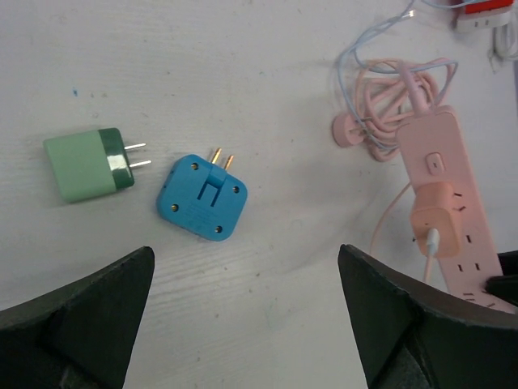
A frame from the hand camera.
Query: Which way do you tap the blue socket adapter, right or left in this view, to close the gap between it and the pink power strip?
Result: right
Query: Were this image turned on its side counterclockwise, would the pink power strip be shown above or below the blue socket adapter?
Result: above
